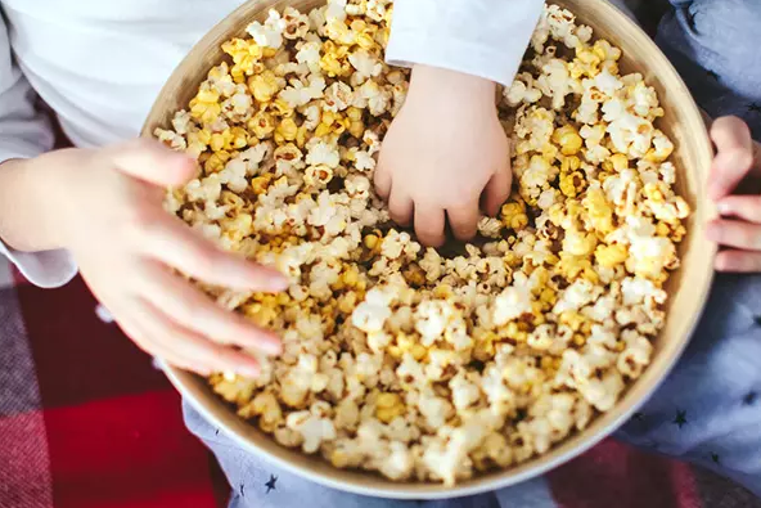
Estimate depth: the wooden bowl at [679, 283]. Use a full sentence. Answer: Relative to the camera, the wooden bowl at [679, 283] sits at a depth of 69.1 centimeters.
